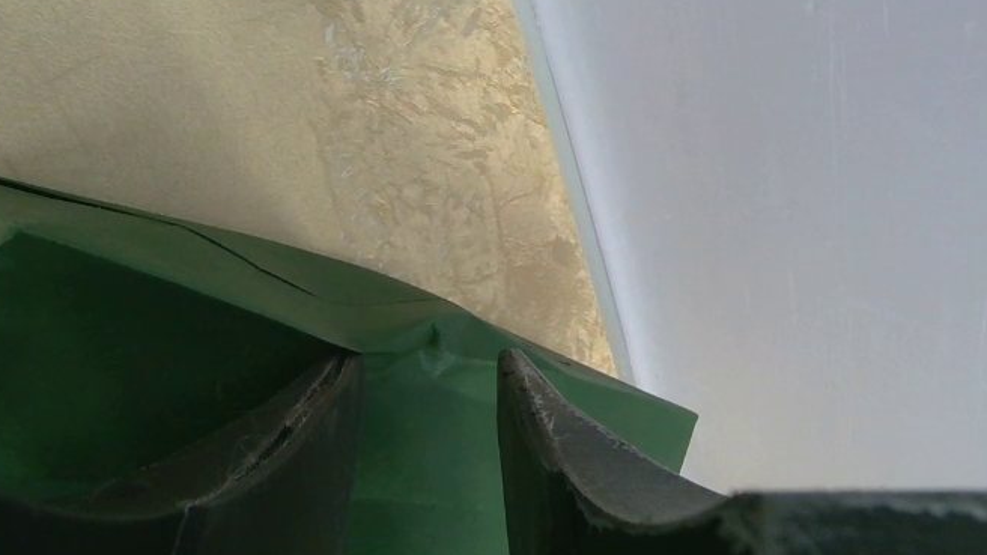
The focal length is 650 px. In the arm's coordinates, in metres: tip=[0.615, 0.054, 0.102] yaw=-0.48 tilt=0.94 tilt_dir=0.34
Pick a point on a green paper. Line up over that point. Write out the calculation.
Green paper: at (97, 324)
Spot straight below the gripper: (386, 342)
Offset right in the picture ≈ -0.062 m
Offset up in the picture ≈ 0.016 m
Picture right, in the arm's axes = (cos(yaw), sin(yaw)) = (cos(-0.48), sin(-0.48)) = (0.887, -0.462)
Picture up, in the arm's axes = (-sin(yaw), cos(yaw)) = (0.462, 0.887)
Move = offset right · picture right + offset up · picture up = -0.062 · (0.887, -0.462) + 0.016 · (0.462, 0.887) = (-0.048, 0.043) m
Target = tip + move = (0.615, 0.054) + (-0.048, 0.043) = (0.567, 0.097) m
Distance to move = √((-0.048)² + 0.043²) = 0.064 m
Lined up to begin with (within 0.02 m)? 0.064 ≥ 0.02, so no
